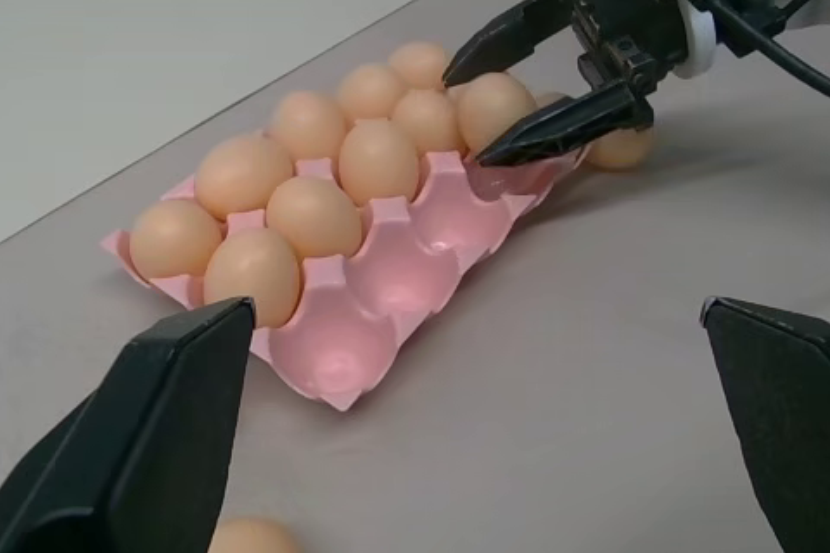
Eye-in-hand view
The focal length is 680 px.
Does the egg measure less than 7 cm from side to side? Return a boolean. true
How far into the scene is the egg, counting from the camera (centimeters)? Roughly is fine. 33 cm
